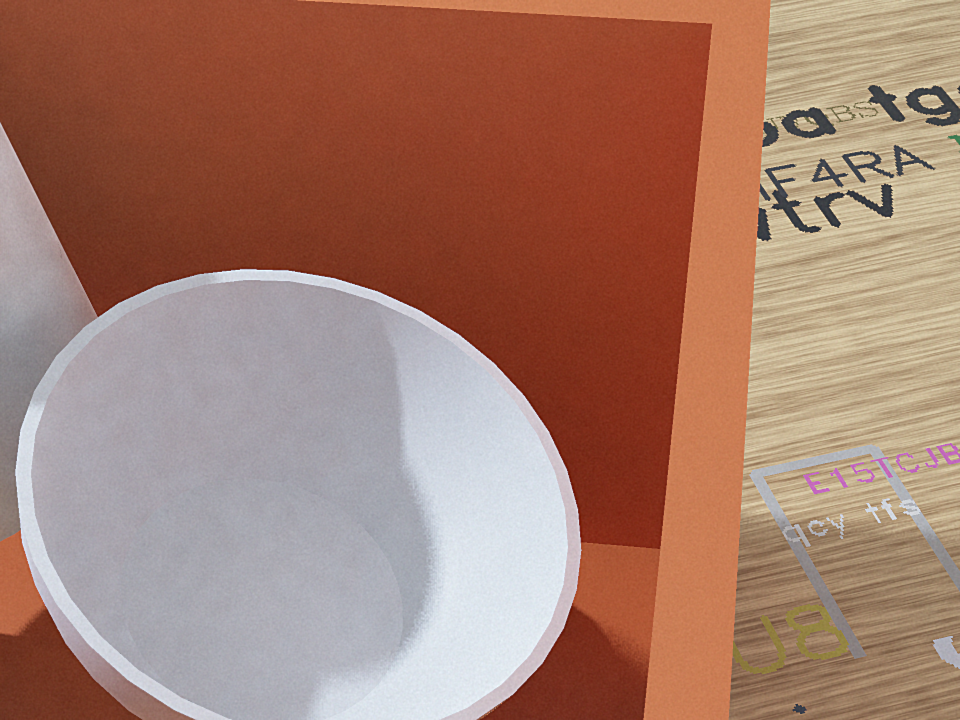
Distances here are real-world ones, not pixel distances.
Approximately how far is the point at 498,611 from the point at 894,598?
6.10 inches

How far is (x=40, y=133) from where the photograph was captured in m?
0.515

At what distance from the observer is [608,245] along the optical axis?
20.21 inches

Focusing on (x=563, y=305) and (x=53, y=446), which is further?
(x=563, y=305)

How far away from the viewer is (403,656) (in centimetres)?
46.2

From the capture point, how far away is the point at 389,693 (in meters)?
0.453

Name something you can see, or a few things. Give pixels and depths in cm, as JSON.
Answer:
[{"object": "bowl", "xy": [293, 507], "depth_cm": 48.0}]

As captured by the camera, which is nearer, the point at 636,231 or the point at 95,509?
the point at 95,509

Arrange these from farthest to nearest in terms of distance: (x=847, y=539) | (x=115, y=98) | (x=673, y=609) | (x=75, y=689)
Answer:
1. (x=847, y=539)
2. (x=75, y=689)
3. (x=115, y=98)
4. (x=673, y=609)

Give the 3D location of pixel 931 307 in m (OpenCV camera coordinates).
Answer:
(0.143, -0.017, 0.662)

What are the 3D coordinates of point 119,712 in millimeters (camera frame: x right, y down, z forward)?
(-92, 90, 536)

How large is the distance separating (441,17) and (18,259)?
0.361 ft

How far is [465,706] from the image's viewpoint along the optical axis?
430 mm

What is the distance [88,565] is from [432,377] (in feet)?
0.288

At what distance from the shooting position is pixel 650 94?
0.484 m

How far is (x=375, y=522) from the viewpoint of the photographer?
0.481 metres

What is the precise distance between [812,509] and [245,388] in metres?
0.191

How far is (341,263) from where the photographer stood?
1.734ft
